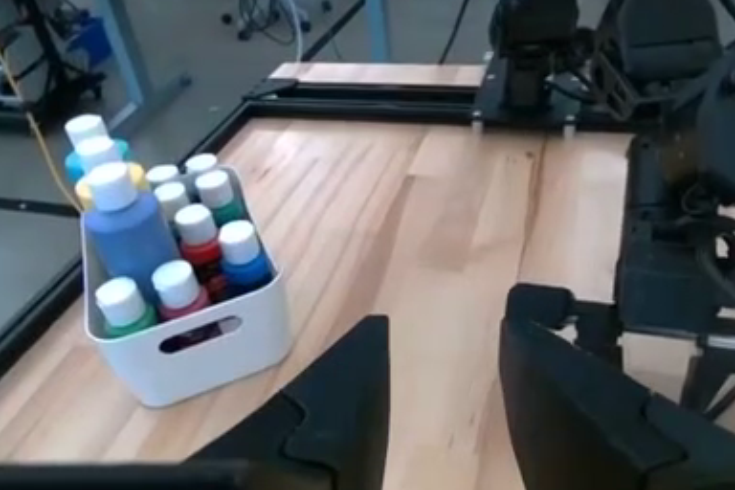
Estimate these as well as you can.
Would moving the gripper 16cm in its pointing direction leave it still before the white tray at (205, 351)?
yes
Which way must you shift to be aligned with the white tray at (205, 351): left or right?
left
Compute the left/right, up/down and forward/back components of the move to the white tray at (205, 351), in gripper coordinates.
left 14.3cm / down 16.8cm / forward 28.9cm
